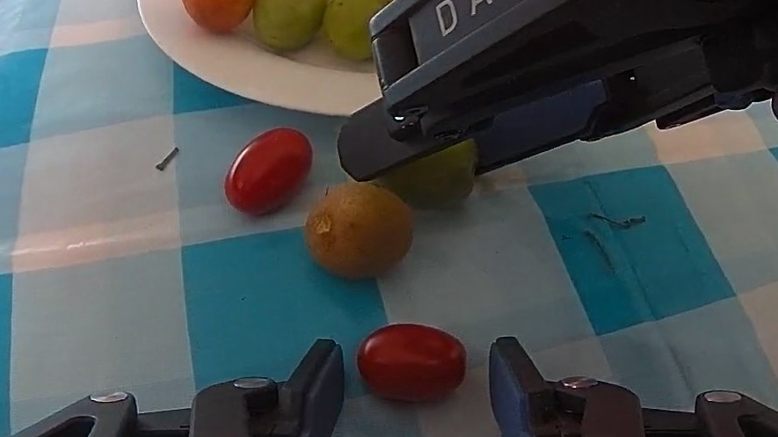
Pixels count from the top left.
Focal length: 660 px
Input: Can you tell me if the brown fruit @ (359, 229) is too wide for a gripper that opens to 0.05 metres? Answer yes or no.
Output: no
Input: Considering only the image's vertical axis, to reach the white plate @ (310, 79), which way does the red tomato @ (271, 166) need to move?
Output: up
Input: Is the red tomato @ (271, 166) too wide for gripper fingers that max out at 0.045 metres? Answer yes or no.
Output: no
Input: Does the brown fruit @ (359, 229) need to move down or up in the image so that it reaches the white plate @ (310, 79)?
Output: up
